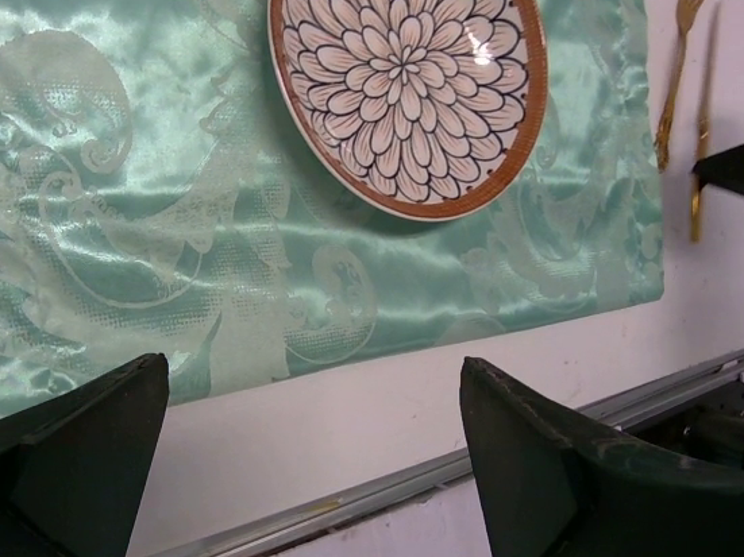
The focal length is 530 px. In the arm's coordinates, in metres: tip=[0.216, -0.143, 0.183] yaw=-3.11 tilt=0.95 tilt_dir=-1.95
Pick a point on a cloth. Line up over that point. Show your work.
Cloth: pixel (122, 198)
Going straight down, the gripper lands at: (179, 326)
Gap right in the image ≈ -0.029 m
Gap up in the image ≈ 0.069 m
Image right, in the arm's axes = (cos(yaw), sin(yaw)) = (cos(-3.11), sin(-3.11)) = (-1.000, -0.032)
Image up, in the arm's axes = (-sin(yaw), cos(yaw)) = (0.032, -1.000)
Move = gap right × image right + gap up × image up = -0.029 × (-1.000, -0.032) + 0.069 × (0.032, -1.000) = (0.031, -0.068) m
Goal = tip + move = (0.216, -0.143) + (0.031, -0.068) = (0.247, -0.211) m
Distance to move = √(0.031² + (-0.068)²) = 0.075 m
Already lined up (within 0.02 m)? 0.075 ≥ 0.02, so no
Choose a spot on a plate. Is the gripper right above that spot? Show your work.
Plate: pixel (413, 80)
Going straight down, the gripper lands at: (179, 326)
Gap right in the image ≈ 0.151 m
Gap up in the image ≈ 0.159 m
Image right, in the arm's axes = (cos(yaw), sin(yaw)) = (cos(-3.11), sin(-3.11)) = (-1.000, -0.032)
Image up, in the arm's axes = (-sin(yaw), cos(yaw)) = (0.032, -1.000)
Move = gap right × image right + gap up × image up = 0.151 × (-1.000, -0.032) + 0.159 × (0.032, -1.000) = (-0.146, -0.164) m
Goal = tip + move = (0.216, -0.143) + (-0.146, -0.164) = (0.070, -0.307) m
Distance to move = √((-0.146)² + (-0.164)²) = 0.220 m
Lined up (within 0.02 m)? 0.220 ≥ 0.02, so no
